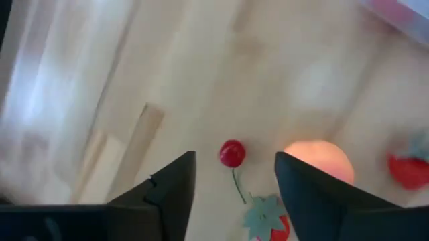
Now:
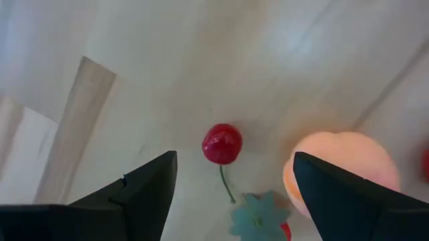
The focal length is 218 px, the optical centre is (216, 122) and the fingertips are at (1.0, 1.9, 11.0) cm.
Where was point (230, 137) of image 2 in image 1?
[236, 146]
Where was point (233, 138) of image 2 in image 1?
[239, 147]
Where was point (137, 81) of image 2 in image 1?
[178, 114]
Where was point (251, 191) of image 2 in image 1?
[258, 194]
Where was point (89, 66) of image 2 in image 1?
[150, 108]
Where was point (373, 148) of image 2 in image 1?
[336, 151]
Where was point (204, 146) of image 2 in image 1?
[220, 155]
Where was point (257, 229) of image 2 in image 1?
[262, 222]
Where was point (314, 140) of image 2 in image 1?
[295, 147]
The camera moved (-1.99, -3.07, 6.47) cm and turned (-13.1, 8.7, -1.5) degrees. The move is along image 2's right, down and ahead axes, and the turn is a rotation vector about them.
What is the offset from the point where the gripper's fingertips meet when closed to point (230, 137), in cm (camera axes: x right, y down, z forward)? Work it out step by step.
Match in image 1: (236, 146)
Lens distortion: small
With the camera's turn undone = (236, 146) rotated by (13.1, -8.7, 1.5) degrees = (203, 96)
Parallax in y = 96 − 137 = -41 px
Pixels from centre = 96 − 122 = -26 px
Depth = (focal length × move down − pixels from centre × move ahead) / parallax = (218 × (-3.07) − (-26) × 6.47) / (-41) = (-669.26 − (-168.22)) / (-41) = -501.04 / (-41) = 12.2 cm
Right of the camera = (x − centre x) × depth / focal length = (230 − 216) × 12.2 / 218 = 0.8 cm
Down from the camera = (y − centre y) × depth / focal length = (137 − 122) × 12.2 / 218 = 0.8 cm
Offset = (right, down, depth) − fingertips = (0.8, 0.8, 12.2) − (1.0, 1.9, 11.0) = (-0.2, -1.1, 1.2) cm
Between the fingers? no
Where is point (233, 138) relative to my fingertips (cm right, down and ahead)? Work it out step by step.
Match in image 1: (239, 147)
Lens distortion: small
With the camera's turn undone = (239, 147) rotated by (13.1, -8.7, 1.5) degrees = (206, 97)
Parallax in y = 97 − 138 = -41 px
Pixels from centre = 97 − 122 = -25 px
Depth = (focal length × move down − pixels from centre × move ahead) / parallax = (218 × (-3.07) − (-25) × 6.47) / (-41) = (-669.26 − (-161.75)) / (-41) = -507.51 / (-41) = 12.4 cm
Right of the camera = (x − centre x) × depth / focal length = (233 − 216) × 12.4 / 218 = 1.0 cm
Down from the camera = (y − centre y) × depth / focal length = (138 − 122) × 12.4 / 218 = 0.9 cm
Offset = (right, down, depth) − fingertips = (1.0, 0.9, 12.4) − (1.0, 1.9, 11.0) = (0.0, -1.0, 1.4) cm
Between the fingers? no
